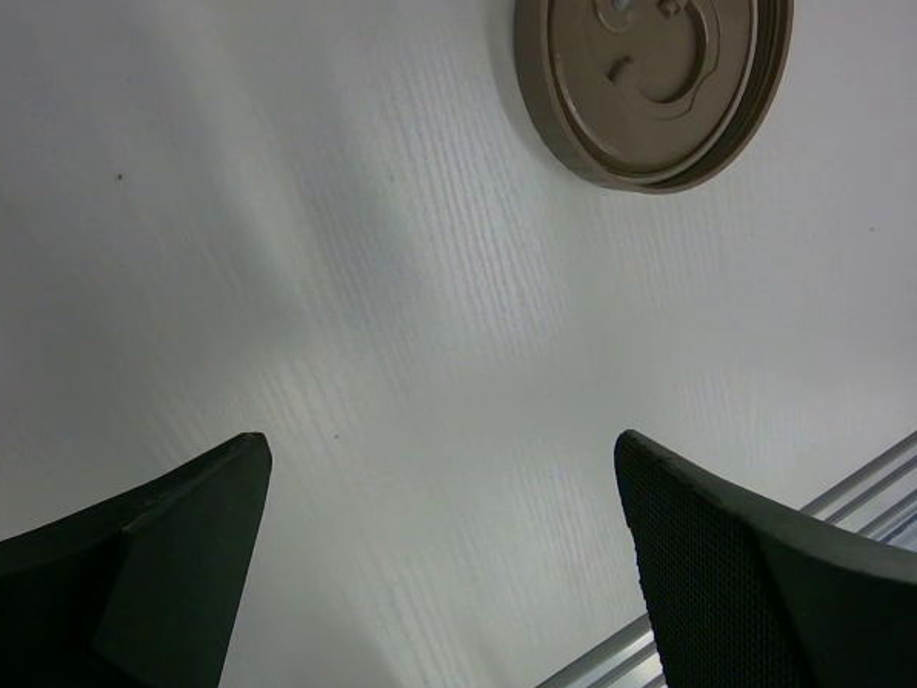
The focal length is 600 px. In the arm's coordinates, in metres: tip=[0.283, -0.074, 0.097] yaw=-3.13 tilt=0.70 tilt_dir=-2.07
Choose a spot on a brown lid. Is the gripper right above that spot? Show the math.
Brown lid: pixel (648, 93)
Where the gripper would land: (353, 367)
Gap right in the image ≈ 0.120 m
Gap up in the image ≈ 0.100 m
Image right, in the arm's axes = (cos(yaw), sin(yaw)) = (cos(-3.13), sin(-3.13)) = (-1.000, -0.012)
Image up, in the arm's axes = (-sin(yaw), cos(yaw)) = (0.012, -1.000)
Move = gap right × image right + gap up × image up = 0.120 × (-1.000, -0.012) + 0.100 × (0.012, -1.000) = (-0.119, -0.101) m
Target = tip + move = (0.283, -0.074) + (-0.119, -0.101) = (0.164, -0.175) m
Length of the move = √((-0.119)² + (-0.101)²) = 0.156 m
Lined up (within 0.02 m)? 0.156 ≥ 0.02, so no
